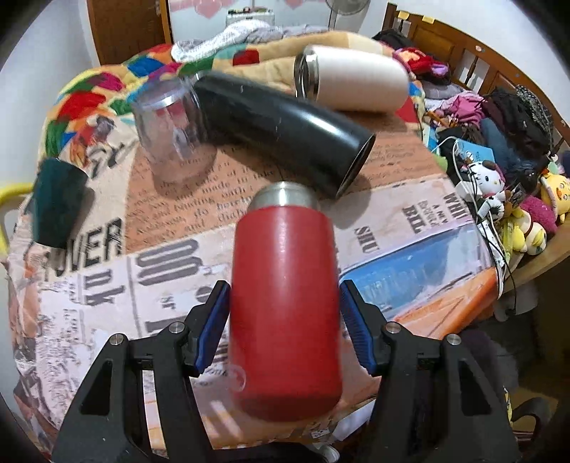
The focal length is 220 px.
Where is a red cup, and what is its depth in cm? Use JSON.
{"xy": [285, 303], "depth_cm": 8.5}
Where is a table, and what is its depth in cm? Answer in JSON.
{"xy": [410, 249], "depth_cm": 17.0}
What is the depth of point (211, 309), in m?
0.086
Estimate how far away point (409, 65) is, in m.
0.640
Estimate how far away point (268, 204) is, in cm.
11.0
